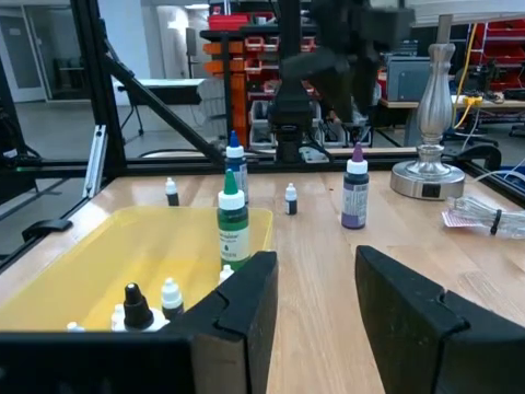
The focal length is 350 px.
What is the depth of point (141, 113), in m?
4.45
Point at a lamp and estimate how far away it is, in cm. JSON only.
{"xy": [426, 180], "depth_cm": 59.1}
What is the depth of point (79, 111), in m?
4.82
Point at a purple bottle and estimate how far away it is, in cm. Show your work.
Location: (354, 196)
Edges: (353, 228), (358, 144)
Apparent size = √((358 - 353)² + (228 - 144)²) = 84 px
True size ≈ 11.4 cm
Depth = focal length · true size / apparent size = 350 · 11.4 / 84 = 47.5 cm
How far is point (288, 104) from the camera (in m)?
0.67
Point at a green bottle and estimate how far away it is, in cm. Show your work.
Location: (233, 217)
Edges: (217, 220), (247, 219)
Apparent size = √((247 - 217)² + (220 - 219)²) = 30 px
True size ≈ 3.1 cm
Depth = focal length · true size / apparent size = 350 · 3.1 / 30 = 36.2 cm
